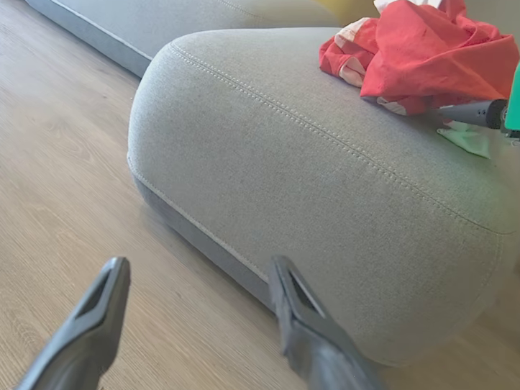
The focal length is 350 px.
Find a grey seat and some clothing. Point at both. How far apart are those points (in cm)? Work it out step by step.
Grey seat: at (328, 169), depth ≈ 41.0 cm
Clothing: at (421, 55), depth ≈ 39.4 cm
Difference in the image plane ≈ 16.6 cm
Depth difference = 41.0 - 39.4 = 1.6 cm
Distance = sqrt(difference in the image plane^2 + depth difference^2) = sqrt(16.6^2 + 1.6^2) = 16.7 cm
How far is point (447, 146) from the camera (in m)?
0.41
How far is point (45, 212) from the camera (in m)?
0.65
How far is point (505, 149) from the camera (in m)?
0.48
